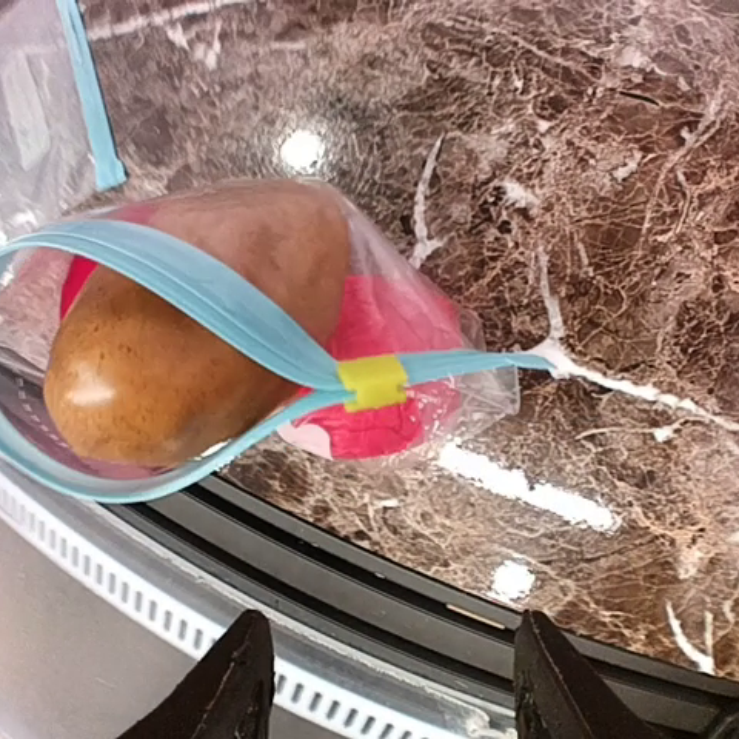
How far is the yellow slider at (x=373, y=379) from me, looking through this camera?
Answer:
4.6 in
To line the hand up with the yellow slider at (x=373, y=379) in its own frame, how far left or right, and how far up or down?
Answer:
0.2 in left, 1.4 in up
